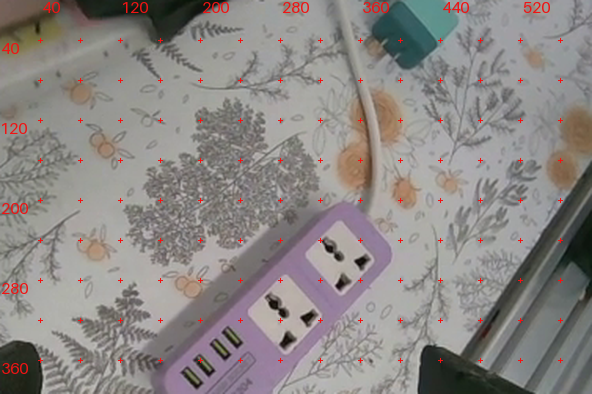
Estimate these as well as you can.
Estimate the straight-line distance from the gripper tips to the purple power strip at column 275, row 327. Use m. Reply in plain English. Something like 0.197m.
